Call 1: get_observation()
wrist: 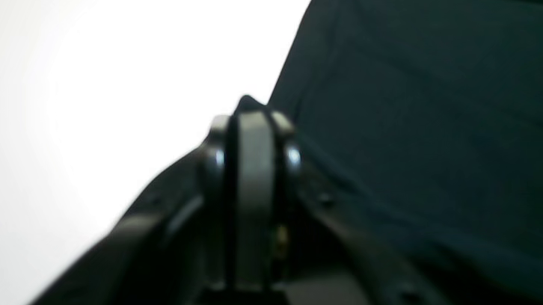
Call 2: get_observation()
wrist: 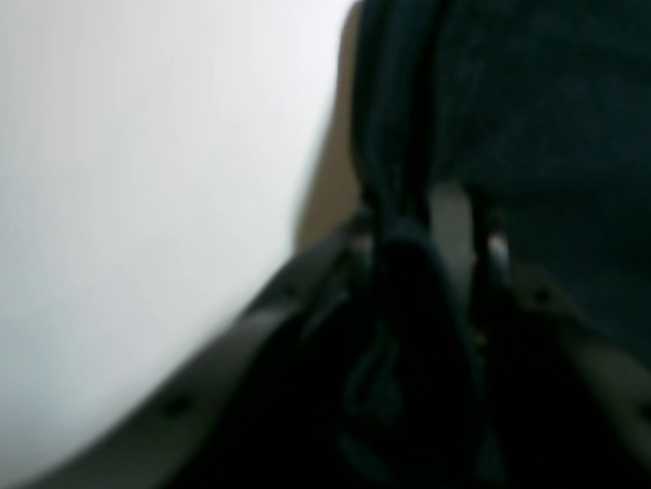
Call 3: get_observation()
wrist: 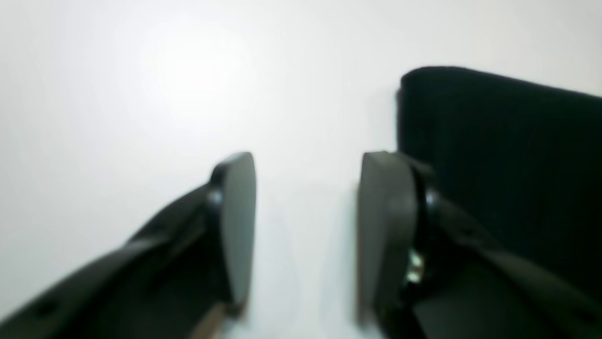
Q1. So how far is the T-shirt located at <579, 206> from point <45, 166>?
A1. 0.191 m.

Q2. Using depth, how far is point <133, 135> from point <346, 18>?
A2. 0.088 m.

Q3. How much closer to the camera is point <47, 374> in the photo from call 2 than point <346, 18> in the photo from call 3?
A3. 0.024 m.

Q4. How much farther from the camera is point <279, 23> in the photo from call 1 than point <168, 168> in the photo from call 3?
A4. 0.190 m.

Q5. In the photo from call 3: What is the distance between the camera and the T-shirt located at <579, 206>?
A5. 0.136 m.

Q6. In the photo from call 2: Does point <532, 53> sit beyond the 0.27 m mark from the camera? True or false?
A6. False.

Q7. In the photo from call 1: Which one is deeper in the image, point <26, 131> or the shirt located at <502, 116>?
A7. The shirt located at <502, 116>.

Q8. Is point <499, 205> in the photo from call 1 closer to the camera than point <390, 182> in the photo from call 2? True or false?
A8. False.

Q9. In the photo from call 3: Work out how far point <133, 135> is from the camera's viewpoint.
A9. 0.123 m.

